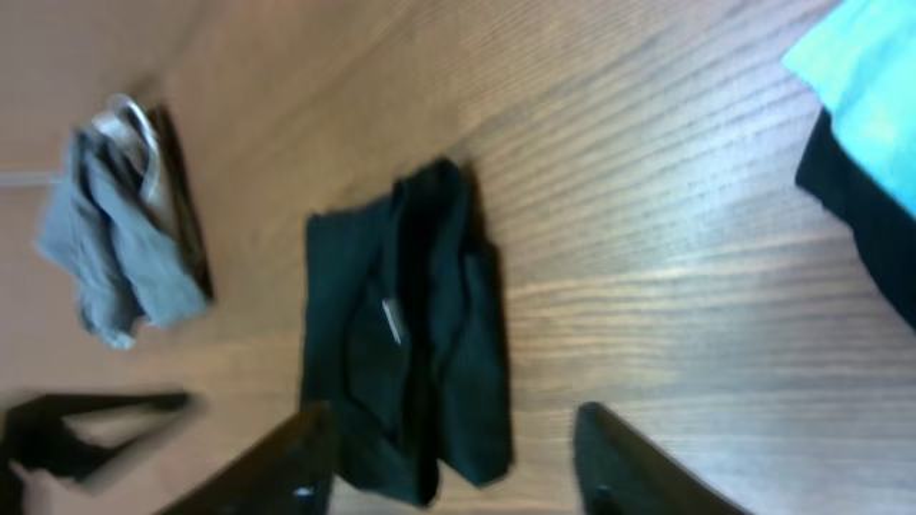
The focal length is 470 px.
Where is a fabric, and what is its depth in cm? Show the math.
Location: (103, 241)
Edges: (66, 166), (150, 322)
Apparent size = √((150 - 66)² + (322 - 166)²) = 177 px
Actual size ≈ 21.5 cm
Depth = focal length × actual size / apparent size = 470 × 21.5 / 177 = 57.1 cm
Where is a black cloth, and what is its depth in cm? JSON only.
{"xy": [398, 252], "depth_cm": 31.4}
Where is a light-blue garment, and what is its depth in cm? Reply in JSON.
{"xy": [850, 57], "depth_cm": 19.4}
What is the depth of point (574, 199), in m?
0.291
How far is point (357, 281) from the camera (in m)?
0.377
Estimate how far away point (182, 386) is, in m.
0.773
